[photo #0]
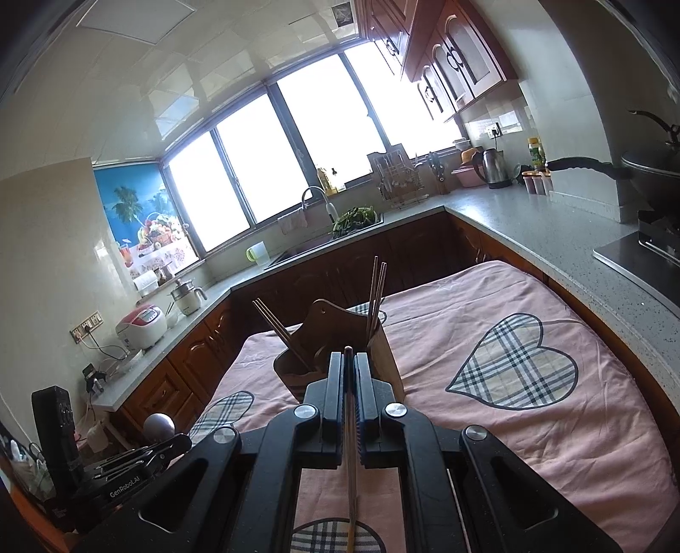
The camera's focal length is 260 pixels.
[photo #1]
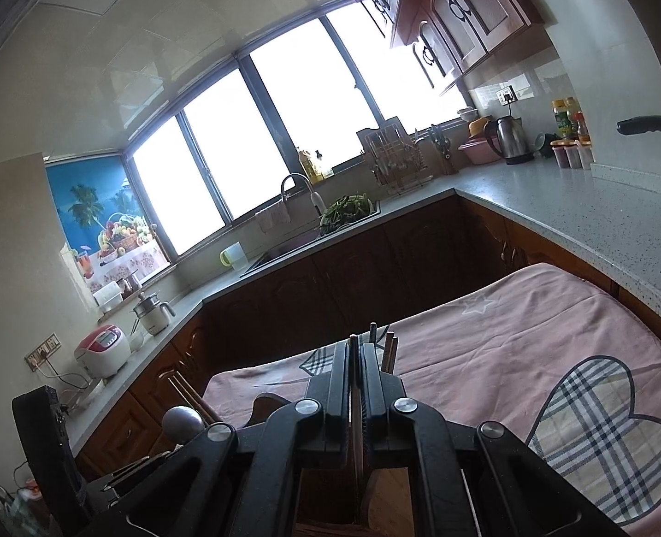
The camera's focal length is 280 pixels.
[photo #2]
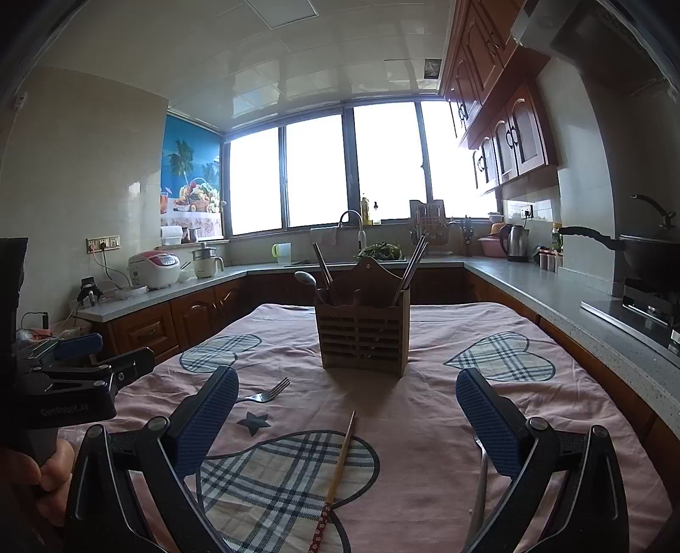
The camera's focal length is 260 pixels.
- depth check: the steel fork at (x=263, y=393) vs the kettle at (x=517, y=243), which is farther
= kettle
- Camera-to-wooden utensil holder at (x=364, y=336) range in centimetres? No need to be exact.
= 41
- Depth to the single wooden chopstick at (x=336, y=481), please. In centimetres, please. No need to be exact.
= 20
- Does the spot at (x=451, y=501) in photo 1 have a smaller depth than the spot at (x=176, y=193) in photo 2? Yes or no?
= Yes
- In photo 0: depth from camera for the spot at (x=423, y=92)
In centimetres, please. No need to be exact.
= 135
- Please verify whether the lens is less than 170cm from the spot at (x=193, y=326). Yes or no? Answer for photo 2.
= Yes
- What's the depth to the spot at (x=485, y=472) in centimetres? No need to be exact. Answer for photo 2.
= 18
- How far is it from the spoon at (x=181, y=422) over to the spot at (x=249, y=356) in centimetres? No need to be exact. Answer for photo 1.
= 150
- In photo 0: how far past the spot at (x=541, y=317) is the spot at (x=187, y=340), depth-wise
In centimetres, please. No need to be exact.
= 82
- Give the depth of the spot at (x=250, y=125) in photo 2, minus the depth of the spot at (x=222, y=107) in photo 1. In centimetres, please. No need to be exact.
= 40
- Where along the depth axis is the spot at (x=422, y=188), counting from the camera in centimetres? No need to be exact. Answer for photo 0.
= 159
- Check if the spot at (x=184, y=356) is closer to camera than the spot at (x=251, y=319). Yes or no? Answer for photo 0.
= Yes
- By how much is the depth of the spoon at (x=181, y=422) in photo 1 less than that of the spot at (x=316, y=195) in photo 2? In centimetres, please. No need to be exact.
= 211
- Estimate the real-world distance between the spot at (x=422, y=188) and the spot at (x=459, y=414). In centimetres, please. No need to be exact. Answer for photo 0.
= 159
